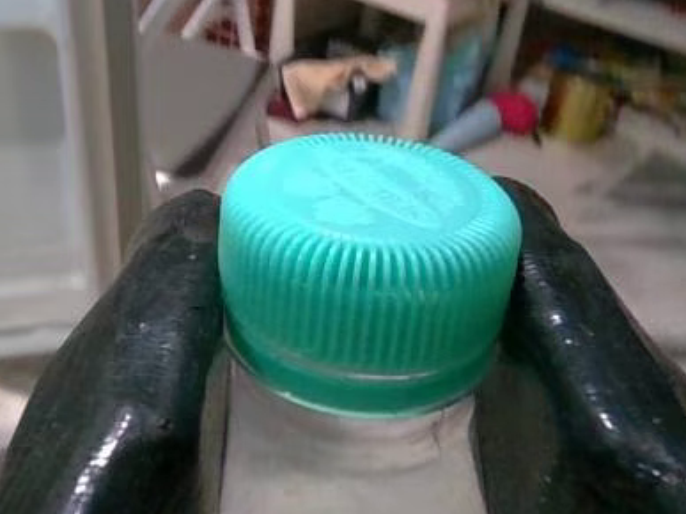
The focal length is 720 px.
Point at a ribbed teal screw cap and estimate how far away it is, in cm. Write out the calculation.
Position in the image: (373, 249)
Endpoints: (221, 258), (508, 292)
Apparent size = √((508 - 221)² + (292 - 258)²) = 289 px
Physical size ≈ 2.8 cm
Depth = focal length × physical size / apparent size = 720 × 2.8 / 289 = 7.0 cm
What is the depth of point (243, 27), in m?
1.157
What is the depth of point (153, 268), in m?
0.069
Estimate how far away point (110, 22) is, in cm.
61.9
